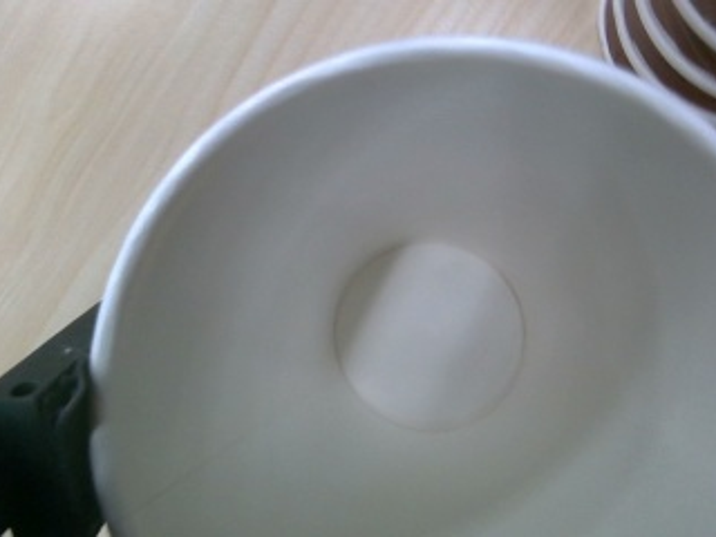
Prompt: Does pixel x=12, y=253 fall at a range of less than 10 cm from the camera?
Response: No.

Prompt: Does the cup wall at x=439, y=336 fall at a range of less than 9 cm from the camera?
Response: No.

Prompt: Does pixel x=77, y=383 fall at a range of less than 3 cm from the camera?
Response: No.

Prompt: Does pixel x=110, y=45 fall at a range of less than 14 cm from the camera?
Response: No.

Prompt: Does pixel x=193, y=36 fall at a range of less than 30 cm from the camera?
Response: Yes.

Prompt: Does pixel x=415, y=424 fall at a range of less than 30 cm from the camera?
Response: Yes.

